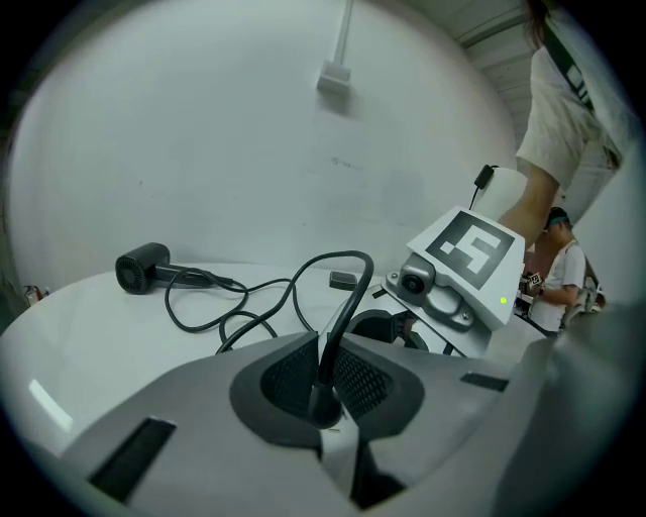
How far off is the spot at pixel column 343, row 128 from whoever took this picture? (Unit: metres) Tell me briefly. About 0.35 metres from the camera.
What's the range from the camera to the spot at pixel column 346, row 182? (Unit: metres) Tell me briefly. Maybe 0.40 metres.
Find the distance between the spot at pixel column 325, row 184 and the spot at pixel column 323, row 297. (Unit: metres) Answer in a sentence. That's roughly 0.29 metres.
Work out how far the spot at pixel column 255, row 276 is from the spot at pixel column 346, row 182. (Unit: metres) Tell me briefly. Close to 0.35 metres.
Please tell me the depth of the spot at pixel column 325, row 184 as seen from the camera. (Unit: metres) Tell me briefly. 0.39 metres or so.
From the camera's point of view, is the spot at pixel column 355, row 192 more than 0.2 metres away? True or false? True.
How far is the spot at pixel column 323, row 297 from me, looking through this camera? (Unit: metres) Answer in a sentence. I'd estimate 0.30 metres.
